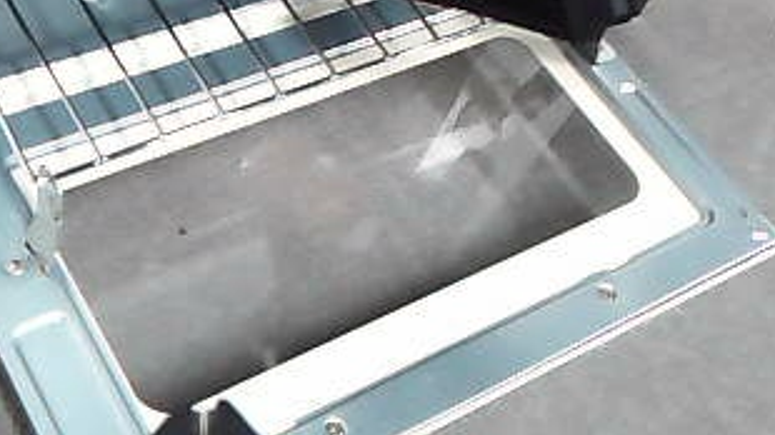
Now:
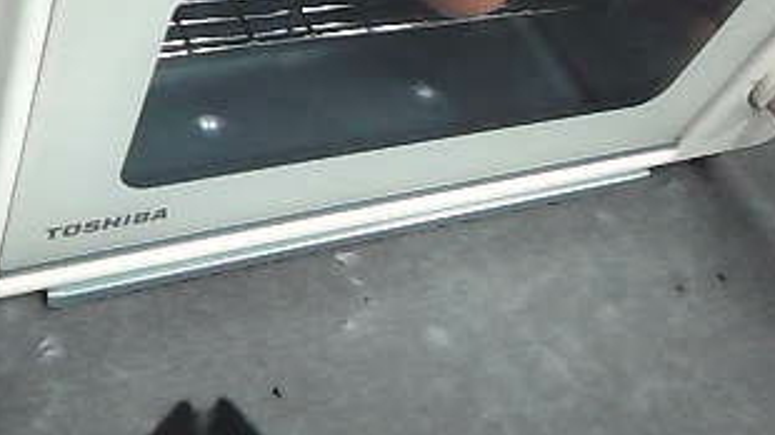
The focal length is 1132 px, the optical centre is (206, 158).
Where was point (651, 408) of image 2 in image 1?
[523, 199]
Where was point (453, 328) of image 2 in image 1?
[340, 153]
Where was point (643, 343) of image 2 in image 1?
[515, 143]
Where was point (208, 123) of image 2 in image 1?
out of view
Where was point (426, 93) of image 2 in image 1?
out of view
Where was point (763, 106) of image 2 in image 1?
out of view
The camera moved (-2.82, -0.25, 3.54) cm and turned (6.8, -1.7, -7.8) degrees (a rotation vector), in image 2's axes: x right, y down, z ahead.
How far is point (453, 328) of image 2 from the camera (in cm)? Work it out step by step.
In image 1: (340, 153)
Lens distortion: small
Corrected for the turn = (340, 153) rotated by (-6.8, 1.7, 7.8) degrees = (365, 309)
Parallax in x = 365 - 453 = -88 px
Pixels from centre = 365 - 206 = 159 px
Depth = (focal length × move right - pixels from centre × move ahead) / parallax = (1132 × (-2.82) - 159 × 3.54) / (-88) = (-3192.24 - 562.86) / (-88) = -3755.1 / (-88) = 42.7 cm
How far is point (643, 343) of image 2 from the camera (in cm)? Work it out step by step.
In image 1: (515, 143)
Lens distortion: small
Corrected for the turn = (515, 143) rotated by (-6.8, 1.7, 7.8) degrees = (544, 323)
Parallax in x = 544 - 643 = -99 px
Pixels from centre = 544 - 206 = 338 px
Depth = (focal length × move right - pixels from centre × move ahead) / parallax = (1132 × (-2.82) - 338 × 3.54) / (-99) = (-3192.24 - 1196.52) / (-99) = -4388.76 / (-99) = 44.3 cm
